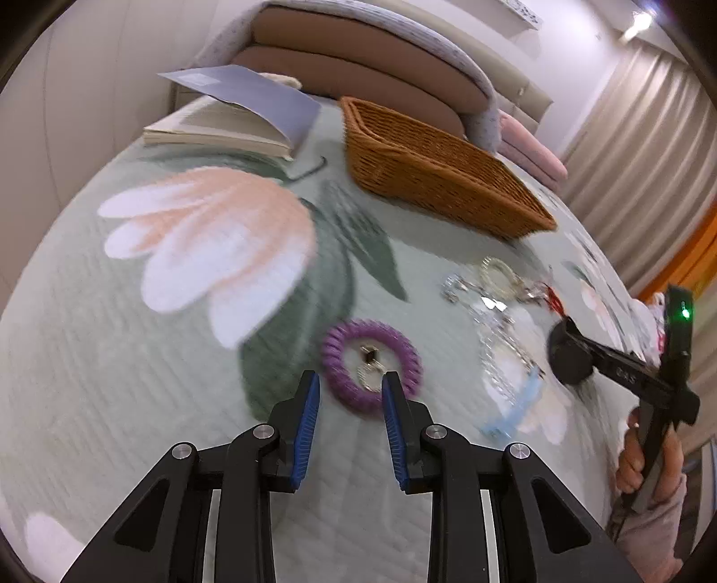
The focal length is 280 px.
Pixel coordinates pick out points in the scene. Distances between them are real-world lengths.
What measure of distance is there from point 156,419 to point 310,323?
3.64 inches

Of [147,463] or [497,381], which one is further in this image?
[497,381]

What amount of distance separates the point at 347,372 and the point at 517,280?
0.217 m

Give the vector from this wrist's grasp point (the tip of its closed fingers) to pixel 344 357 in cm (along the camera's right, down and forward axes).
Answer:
(-0.4, -0.8, 1.2)

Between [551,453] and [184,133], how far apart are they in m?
0.446

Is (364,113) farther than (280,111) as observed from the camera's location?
Yes

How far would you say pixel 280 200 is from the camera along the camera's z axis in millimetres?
199

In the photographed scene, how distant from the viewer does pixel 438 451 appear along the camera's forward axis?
0.064 metres

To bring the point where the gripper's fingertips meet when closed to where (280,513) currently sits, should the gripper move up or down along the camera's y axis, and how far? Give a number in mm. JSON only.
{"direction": "down", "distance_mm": 48}

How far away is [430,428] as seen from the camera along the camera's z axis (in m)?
0.072

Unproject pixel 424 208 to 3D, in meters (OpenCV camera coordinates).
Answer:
(0.076, -0.104, 0.276)

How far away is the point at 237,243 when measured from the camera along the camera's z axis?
15.9 cm

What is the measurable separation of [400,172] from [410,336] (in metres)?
0.146

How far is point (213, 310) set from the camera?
12.9 centimetres

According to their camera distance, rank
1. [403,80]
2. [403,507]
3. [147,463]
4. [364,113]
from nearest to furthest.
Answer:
1. [147,463]
2. [403,507]
3. [364,113]
4. [403,80]

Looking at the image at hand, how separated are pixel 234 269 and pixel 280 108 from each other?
0.792 ft

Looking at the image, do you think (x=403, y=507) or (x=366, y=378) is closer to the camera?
(x=403, y=507)

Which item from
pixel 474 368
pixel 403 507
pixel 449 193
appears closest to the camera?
pixel 403 507

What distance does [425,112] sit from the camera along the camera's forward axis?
1.796ft

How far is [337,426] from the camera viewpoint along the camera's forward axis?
4.65 inches

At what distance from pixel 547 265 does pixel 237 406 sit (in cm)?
43.7

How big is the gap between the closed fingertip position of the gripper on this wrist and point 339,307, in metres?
0.045

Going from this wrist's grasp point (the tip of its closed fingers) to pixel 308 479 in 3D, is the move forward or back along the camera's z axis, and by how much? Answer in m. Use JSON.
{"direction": "back", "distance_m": 0.032}

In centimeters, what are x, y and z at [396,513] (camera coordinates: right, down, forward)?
(2.0, 9.5, 10.0)

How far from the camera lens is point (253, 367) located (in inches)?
4.75

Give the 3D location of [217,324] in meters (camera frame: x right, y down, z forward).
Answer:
(-0.067, 0.009, 0.125)

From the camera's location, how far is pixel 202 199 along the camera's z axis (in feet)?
0.566
